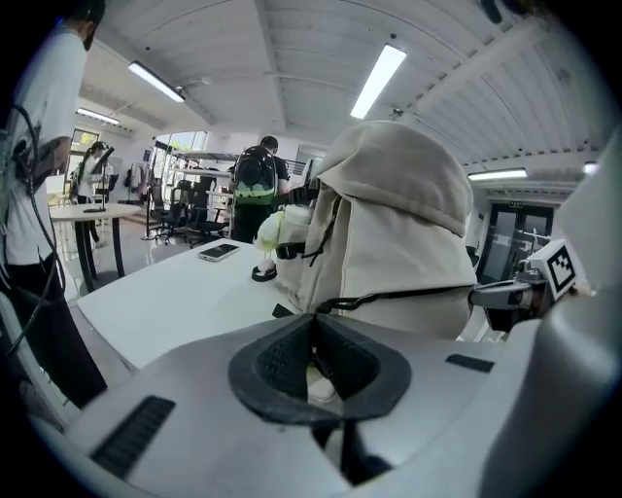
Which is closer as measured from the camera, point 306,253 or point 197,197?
point 306,253

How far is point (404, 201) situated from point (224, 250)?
527 millimetres

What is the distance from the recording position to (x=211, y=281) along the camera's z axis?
28.8 cm

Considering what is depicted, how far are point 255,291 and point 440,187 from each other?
0.391 meters

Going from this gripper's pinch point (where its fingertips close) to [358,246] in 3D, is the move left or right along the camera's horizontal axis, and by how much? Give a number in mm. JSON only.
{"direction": "right", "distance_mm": 39}

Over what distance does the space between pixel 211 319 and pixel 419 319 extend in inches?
11.07

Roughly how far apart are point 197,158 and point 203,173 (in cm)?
42.5

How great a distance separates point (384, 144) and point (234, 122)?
4.035 m

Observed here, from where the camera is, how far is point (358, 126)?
167 mm

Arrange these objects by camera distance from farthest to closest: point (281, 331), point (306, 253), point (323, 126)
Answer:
point (323, 126) → point (306, 253) → point (281, 331)

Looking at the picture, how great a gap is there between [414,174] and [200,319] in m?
0.379

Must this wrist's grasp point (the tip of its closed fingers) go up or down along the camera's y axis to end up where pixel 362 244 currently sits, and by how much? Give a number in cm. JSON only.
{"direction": "up", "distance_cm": 5.3}

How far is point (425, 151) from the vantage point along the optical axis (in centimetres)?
15.3

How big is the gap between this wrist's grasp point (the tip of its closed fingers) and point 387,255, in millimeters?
88

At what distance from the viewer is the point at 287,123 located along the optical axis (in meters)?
2.601

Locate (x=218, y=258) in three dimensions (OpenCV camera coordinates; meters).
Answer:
(-0.281, 0.043, 0.397)

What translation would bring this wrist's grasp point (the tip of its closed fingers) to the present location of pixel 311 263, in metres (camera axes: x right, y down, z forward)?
(-0.008, -0.023, 0.118)

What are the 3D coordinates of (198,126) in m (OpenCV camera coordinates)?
(-2.593, -2.694, 2.306)

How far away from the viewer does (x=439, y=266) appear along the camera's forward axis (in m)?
0.150

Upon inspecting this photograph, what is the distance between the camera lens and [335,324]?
0.293ft

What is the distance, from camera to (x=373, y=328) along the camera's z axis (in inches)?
2.97

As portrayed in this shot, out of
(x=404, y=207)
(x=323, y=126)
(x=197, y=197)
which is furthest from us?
(x=323, y=126)

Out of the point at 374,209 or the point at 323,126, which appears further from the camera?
the point at 323,126

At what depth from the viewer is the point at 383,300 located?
0.122 m

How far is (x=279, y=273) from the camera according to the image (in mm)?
305

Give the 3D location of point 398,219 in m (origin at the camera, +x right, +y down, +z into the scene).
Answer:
(0.115, -0.032, 0.174)
